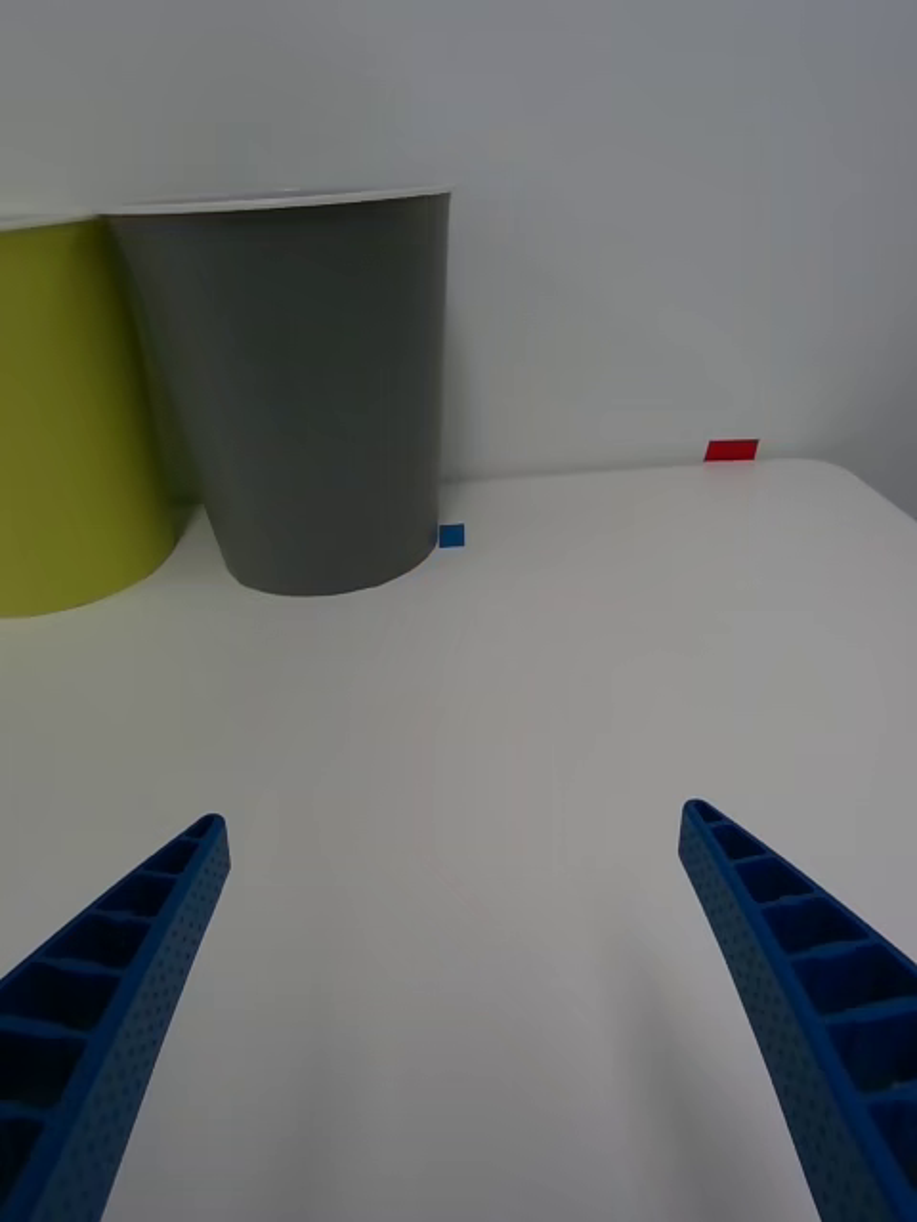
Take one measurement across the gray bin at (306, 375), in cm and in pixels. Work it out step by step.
Real span ≈ 17.1 cm
Opposite edges: (172, 402), (441, 387)
Apparent span = √((441 - 172)² + (402 - 387)²) = 269 px
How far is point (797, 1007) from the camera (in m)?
0.100
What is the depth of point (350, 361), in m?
0.432
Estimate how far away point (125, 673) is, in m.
0.456
